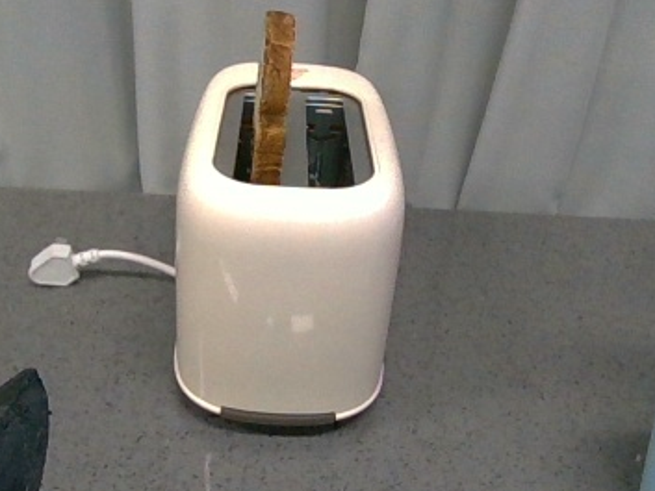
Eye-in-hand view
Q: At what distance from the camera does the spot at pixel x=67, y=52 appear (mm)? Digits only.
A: 624
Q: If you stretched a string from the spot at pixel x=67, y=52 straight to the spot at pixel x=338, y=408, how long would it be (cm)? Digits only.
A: 39.1
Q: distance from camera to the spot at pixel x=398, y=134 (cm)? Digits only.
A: 67.1
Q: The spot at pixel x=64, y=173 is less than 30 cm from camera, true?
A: no
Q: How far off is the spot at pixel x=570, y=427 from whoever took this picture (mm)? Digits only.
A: 487
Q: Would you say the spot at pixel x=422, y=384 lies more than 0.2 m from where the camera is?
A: yes
